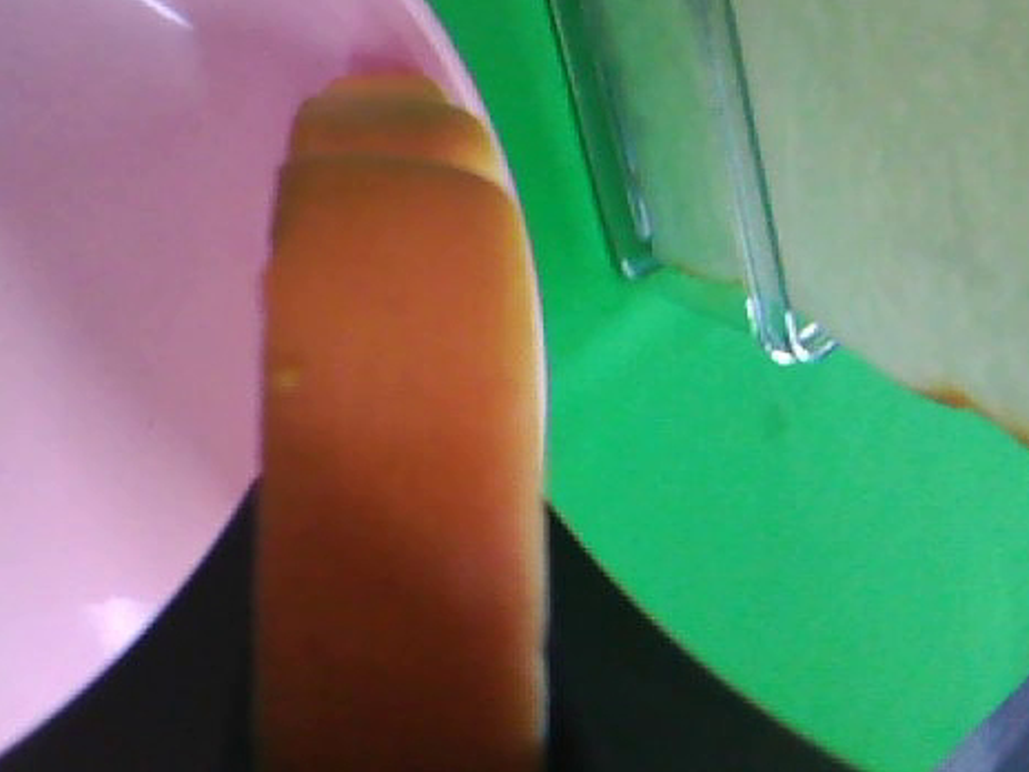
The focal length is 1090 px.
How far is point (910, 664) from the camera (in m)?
0.35
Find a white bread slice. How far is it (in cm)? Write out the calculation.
Position in the image: (400, 553)
Opposite edges: (265, 460), (542, 460)
Apparent size = 542 - 265 = 277 px
Real size ≈ 1.9 cm
Distance = focal length · real size / apparent size = 1090 · 1.9 / 277 = 7.5 cm
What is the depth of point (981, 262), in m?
0.15
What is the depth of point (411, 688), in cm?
7.2
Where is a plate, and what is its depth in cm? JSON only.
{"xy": [12, 27], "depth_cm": 16.0}
